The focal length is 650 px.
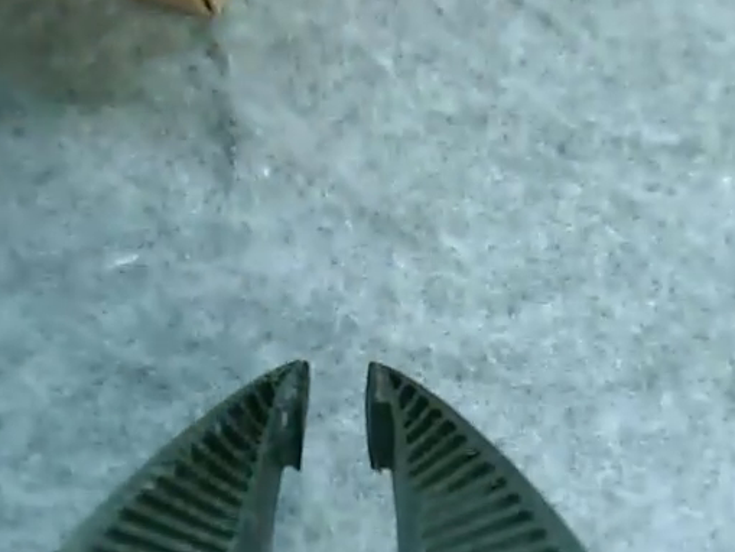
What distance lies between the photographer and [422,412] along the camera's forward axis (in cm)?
11.3

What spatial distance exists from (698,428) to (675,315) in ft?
0.08

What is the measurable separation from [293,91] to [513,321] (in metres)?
0.07

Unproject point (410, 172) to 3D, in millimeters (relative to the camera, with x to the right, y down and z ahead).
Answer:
(10, -24, 148)

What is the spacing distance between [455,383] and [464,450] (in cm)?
3.7

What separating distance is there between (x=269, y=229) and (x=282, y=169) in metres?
0.01

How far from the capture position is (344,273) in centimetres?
14.3

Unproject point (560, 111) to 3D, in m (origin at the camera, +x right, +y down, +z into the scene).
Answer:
(0.046, -0.039, 0.153)

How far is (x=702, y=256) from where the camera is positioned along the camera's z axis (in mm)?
147

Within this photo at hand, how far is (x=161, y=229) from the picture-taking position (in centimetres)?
14.4

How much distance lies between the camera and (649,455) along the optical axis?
139mm

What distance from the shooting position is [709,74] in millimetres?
155

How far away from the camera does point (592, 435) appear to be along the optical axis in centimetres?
13.9

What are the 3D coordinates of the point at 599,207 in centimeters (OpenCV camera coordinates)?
(5.3, -1.6, 14.8)

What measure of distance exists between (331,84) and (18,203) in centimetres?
7.5

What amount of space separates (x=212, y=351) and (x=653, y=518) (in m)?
0.10

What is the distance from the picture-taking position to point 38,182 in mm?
145

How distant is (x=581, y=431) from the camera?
139 mm
